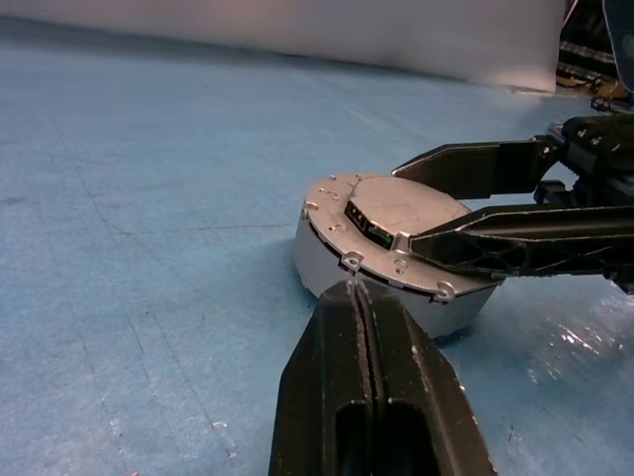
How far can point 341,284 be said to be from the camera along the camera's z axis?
94 mm

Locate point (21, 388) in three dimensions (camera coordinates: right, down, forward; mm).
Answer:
(-90, 44, 118)

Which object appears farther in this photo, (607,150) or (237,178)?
(237,178)

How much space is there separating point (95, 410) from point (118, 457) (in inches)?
0.69

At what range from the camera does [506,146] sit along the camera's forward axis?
0.183 meters

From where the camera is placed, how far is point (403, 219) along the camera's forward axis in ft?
0.522

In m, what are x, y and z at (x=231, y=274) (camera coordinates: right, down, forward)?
(-0.039, 0.014, 0.181)

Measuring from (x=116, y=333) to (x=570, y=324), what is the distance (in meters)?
0.222

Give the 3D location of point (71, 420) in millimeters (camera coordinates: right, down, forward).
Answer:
(-72, 52, 114)

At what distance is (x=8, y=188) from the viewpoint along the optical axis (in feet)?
0.630

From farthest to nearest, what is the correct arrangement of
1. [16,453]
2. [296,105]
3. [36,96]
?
1. [296,105]
2. [36,96]
3. [16,453]

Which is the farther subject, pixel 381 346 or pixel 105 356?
pixel 105 356

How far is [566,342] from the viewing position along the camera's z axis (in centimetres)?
19.7

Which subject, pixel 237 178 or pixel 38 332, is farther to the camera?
pixel 237 178

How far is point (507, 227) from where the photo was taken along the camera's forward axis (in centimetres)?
13.4

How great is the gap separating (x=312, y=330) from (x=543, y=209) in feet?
0.329

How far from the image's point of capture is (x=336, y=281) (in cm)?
15.4

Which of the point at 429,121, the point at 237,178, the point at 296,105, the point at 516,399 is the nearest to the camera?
the point at 516,399

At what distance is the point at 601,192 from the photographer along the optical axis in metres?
0.149

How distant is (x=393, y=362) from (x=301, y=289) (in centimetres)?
11.8

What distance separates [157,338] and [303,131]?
0.255 m

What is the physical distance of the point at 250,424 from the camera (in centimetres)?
12.6

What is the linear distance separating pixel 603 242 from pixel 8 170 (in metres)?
0.272
